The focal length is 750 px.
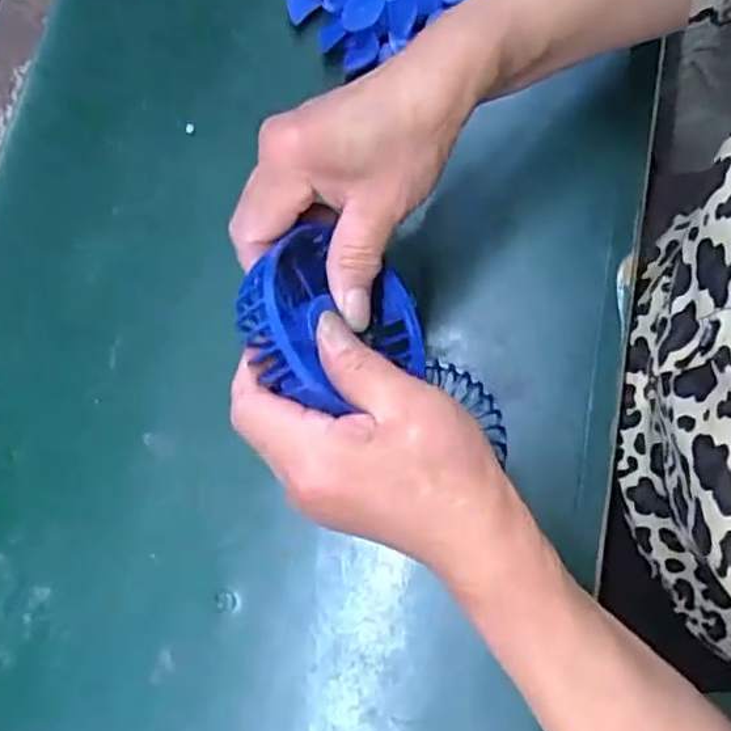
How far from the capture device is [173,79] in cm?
48.1

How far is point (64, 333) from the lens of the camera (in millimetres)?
464

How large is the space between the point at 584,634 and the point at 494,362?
172 mm

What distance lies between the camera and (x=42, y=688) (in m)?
0.433

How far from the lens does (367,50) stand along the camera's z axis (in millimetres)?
456

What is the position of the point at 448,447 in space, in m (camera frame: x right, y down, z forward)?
(0.034, 0.031, 0.295)

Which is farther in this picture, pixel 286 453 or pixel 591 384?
pixel 591 384

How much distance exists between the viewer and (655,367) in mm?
350

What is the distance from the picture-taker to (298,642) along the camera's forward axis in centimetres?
42.4

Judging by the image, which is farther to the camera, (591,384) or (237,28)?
(237,28)

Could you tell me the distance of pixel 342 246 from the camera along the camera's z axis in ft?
1.088

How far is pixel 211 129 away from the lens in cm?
48.5

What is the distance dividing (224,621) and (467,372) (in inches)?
7.30

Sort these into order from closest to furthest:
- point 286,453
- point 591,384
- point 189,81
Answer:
point 286,453 < point 591,384 < point 189,81

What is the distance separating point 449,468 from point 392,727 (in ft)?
0.617

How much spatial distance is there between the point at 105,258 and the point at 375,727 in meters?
0.305

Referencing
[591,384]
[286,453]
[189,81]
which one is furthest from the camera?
[189,81]

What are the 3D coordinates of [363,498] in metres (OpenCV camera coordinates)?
(0.001, 0.048, 0.288)

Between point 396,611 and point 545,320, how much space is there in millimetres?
187

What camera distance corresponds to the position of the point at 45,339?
18.25 inches

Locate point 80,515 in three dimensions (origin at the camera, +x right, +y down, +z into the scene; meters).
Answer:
(-0.152, 0.079, 0.447)

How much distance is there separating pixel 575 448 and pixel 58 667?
11.70 inches
